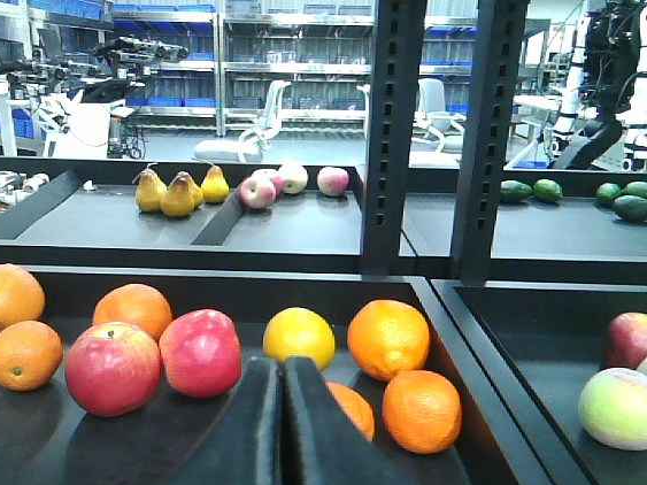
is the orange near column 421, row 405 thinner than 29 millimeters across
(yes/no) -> No.
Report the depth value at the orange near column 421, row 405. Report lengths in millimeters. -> 530
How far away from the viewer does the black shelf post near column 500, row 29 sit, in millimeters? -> 689
